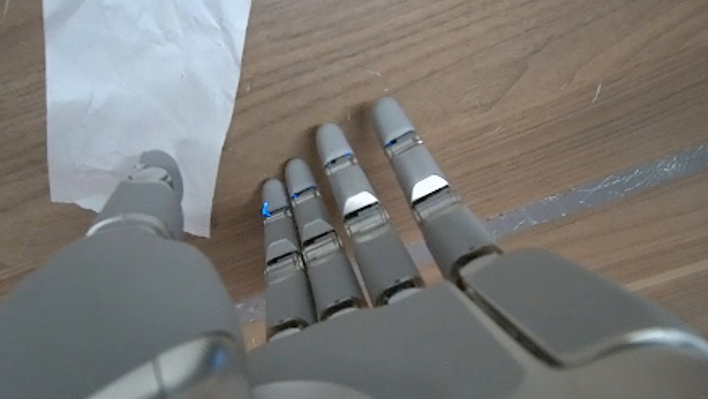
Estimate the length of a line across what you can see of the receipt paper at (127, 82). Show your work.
Real size ≈ 8.1 cm
Edge pixels: (46, 82), (238, 82)
Apparent size = 238 - 46 = 192 px
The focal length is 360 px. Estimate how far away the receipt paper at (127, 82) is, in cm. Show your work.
Depth = focal length × real size / apparent size = 360 × 8.1 / 192 = 15.2 cm
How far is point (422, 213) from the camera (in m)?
0.11
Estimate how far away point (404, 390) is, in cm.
5.8
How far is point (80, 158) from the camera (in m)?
0.17
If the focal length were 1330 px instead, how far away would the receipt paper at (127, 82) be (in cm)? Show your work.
Depth = focal length × real size / apparent size = 1330 × 8.1 / 192 = 56.1 cm
